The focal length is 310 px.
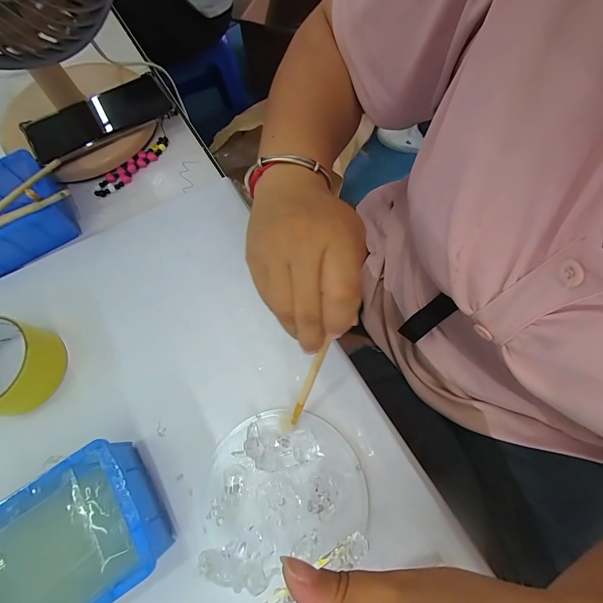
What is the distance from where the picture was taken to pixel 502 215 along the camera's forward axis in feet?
0.64

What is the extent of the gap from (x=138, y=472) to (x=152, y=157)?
349 millimetres

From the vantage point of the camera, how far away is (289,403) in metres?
0.28

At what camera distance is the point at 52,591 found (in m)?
0.20

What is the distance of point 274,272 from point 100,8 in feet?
1.02

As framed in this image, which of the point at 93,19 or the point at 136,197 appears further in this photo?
the point at 136,197

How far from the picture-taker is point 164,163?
388mm

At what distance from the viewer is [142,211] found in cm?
35.7

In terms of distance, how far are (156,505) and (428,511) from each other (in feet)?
0.71

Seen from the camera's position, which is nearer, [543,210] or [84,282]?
[543,210]

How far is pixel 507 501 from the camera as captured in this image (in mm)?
329

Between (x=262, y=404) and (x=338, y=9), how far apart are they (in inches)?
13.30

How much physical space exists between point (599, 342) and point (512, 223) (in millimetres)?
80

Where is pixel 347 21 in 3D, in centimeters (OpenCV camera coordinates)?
(3.7, -22.3, 25.0)

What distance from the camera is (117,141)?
0.37 meters

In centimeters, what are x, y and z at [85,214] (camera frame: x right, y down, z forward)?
(-25.2, -10.1, 36.5)

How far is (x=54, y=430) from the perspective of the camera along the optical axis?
27.8 cm

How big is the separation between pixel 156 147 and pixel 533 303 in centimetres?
42.8

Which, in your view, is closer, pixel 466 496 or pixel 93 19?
pixel 93 19

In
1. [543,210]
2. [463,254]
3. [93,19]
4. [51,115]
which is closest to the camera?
[543,210]

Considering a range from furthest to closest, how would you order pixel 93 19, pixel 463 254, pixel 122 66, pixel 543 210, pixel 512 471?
pixel 122 66, pixel 512 471, pixel 93 19, pixel 463 254, pixel 543 210

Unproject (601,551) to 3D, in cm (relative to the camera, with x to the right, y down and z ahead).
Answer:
(18.3, 15.2, 19.1)

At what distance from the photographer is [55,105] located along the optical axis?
381mm
